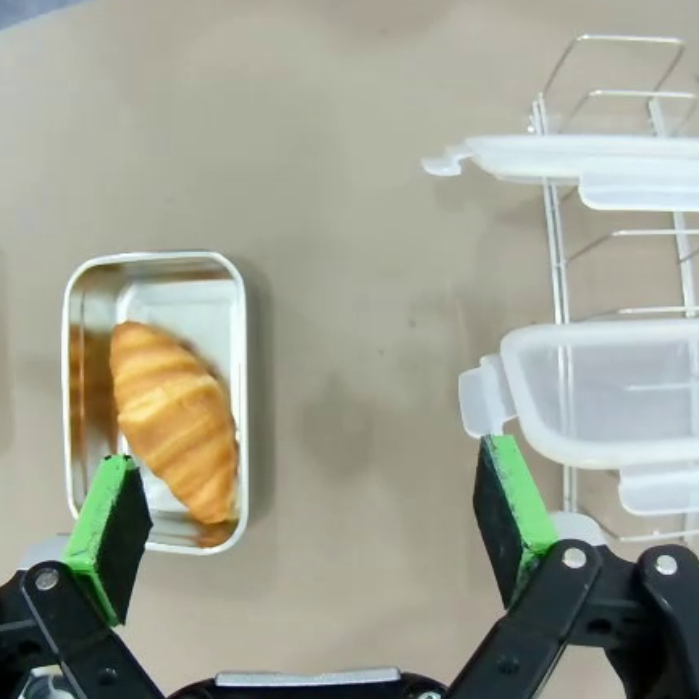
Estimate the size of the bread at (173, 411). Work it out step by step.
Real size ≈ 11.8 cm
Opposite edges: (162, 331), (188, 507)
Size in pixels = √((188 - 162)² + (507 - 331)²) = 178 px
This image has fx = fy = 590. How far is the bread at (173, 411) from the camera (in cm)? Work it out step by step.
Depth = focal length · real size / size in pixels = 590 · 11.8 / 178 = 39.1 cm
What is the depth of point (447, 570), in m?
0.36
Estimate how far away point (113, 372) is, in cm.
38.0
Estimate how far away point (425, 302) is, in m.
0.37
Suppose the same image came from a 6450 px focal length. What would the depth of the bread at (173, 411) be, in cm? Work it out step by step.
Depth = focal length · real size / size in pixels = 6450 · 11.8 / 178 = 427.6 cm
